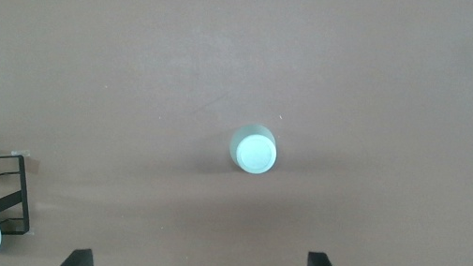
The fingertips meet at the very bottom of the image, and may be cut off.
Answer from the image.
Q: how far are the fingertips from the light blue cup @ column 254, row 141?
35.0 centimetres
